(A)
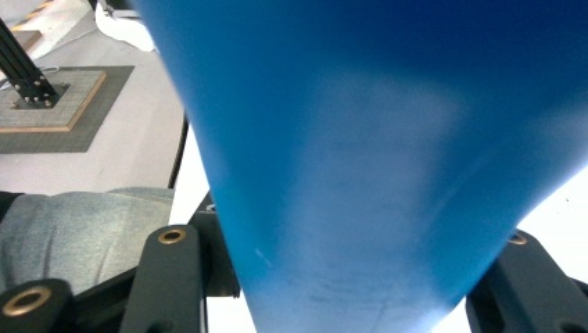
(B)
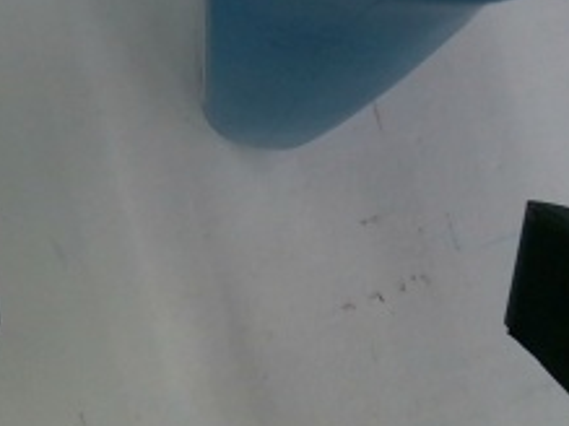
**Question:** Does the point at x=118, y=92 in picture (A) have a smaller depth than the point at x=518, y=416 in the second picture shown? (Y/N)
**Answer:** N

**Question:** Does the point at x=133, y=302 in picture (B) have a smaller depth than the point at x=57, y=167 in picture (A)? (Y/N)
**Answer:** Y

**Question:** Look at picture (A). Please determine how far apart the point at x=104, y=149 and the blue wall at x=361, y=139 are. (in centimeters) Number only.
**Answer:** 135.6

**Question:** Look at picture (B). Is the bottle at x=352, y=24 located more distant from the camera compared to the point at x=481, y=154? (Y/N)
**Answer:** N

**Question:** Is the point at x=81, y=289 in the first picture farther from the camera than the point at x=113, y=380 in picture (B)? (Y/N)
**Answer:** Y

